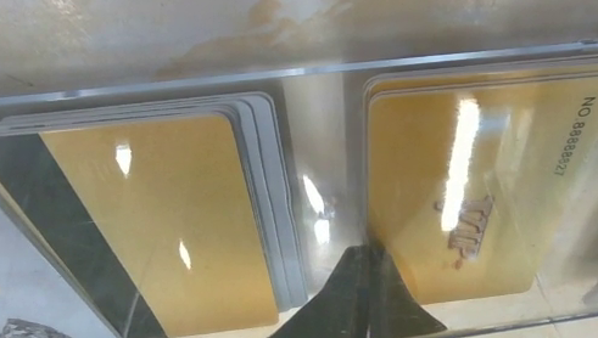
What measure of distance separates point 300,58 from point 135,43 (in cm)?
3.1

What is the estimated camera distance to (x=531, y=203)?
134mm

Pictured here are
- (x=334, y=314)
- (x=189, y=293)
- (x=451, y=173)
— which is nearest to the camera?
(x=334, y=314)

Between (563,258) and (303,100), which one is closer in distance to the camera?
(303,100)

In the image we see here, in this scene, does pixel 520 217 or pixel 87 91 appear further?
pixel 520 217

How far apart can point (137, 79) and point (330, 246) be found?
0.214 feet

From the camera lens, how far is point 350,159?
0.123 m

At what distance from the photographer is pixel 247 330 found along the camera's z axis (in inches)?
6.46

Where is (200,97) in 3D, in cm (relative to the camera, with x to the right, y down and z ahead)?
(-1.9, -1.4, 10.9)

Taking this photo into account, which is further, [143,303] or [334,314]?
[143,303]

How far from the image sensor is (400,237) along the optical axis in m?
0.139

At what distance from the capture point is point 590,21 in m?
0.104

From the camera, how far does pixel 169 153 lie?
114 millimetres

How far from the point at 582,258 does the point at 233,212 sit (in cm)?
10.8

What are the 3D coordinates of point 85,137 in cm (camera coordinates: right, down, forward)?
(-4.2, -0.6, 11.1)

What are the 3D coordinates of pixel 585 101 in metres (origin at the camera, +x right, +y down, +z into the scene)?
(0.064, -0.015, 0.112)

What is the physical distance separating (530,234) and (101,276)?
0.116 metres

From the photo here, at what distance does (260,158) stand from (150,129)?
0.076 ft

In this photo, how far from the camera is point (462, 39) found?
0.106 meters

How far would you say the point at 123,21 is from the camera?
101 millimetres

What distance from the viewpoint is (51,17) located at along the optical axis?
0.100 meters

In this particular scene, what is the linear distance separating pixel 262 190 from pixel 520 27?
67 millimetres

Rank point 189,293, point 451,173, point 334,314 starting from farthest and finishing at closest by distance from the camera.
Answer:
1. point 189,293
2. point 451,173
3. point 334,314
